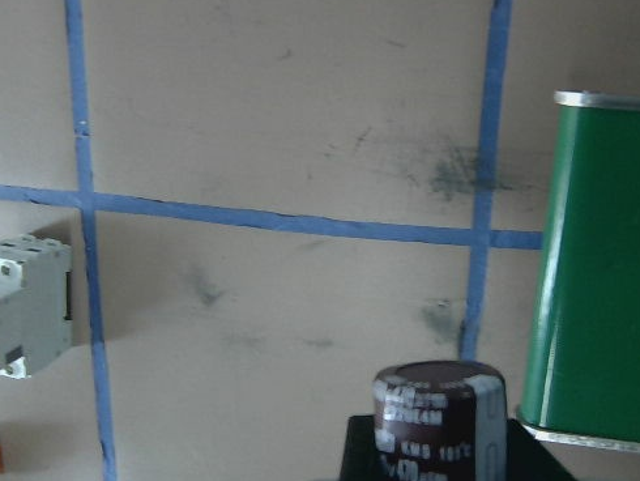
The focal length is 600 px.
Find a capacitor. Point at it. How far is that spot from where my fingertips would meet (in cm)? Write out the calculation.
Where the fingertips would meet: pixel (436, 453), depth ~ 16.0 cm
Capacitor: pixel (440, 409), depth ~ 13.3 cm
Forward = object depth - fingertip depth = 13.3 - 16.0 = -2.7 cm
Right of the fingertips ~ -0.1 cm
Down from the fingertips ~ -1.9 cm
Distance = sqrt(forward**2 + right**2 + down**2) = sqrt((-2.7)**2 + (-0.1)**2 + (-1.9)**2) = 3.3 cm
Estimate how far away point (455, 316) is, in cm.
35.6
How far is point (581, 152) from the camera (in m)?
0.25
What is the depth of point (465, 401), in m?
0.13
